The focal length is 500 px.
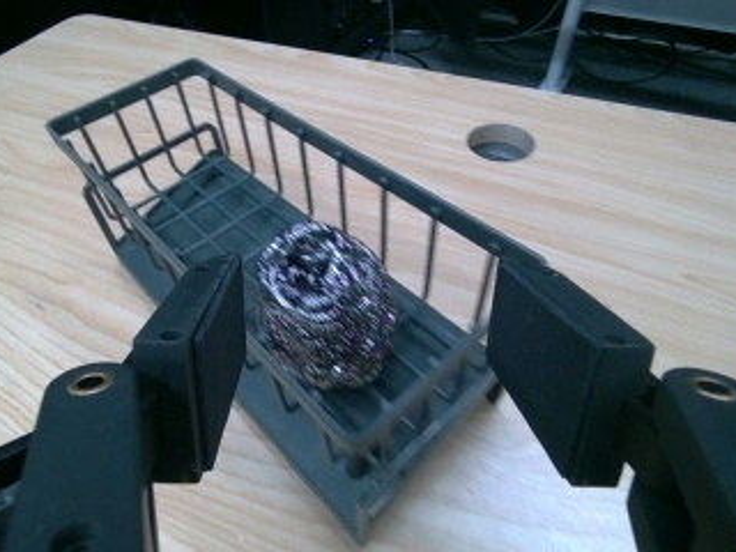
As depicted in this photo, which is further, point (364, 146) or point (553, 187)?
point (364, 146)

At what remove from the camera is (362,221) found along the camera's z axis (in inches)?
13.16

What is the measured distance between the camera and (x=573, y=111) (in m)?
0.409

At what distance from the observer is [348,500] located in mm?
203

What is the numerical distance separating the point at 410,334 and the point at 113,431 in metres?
0.179

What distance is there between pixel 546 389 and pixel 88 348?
0.869 feet

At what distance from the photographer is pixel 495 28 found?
1833 mm

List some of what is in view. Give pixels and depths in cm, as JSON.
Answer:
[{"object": "grid floor", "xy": [221, 208], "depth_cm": 28.1}, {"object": "steel-wool ball", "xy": [325, 302], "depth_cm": 16.6}]

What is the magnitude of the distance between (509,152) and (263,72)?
0.798ft

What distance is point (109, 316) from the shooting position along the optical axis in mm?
285

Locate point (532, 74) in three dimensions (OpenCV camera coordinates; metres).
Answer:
(0.525, -0.649, 1.654)

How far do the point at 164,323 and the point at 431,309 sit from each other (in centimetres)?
17.6

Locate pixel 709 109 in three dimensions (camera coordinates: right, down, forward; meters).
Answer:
(0.989, -0.486, 1.533)

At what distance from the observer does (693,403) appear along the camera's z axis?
67mm

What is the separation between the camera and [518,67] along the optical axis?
1.685 m

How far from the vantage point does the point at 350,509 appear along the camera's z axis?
0.660ft

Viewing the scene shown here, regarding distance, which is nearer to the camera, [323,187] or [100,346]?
[100,346]

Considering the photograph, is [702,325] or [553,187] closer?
[702,325]
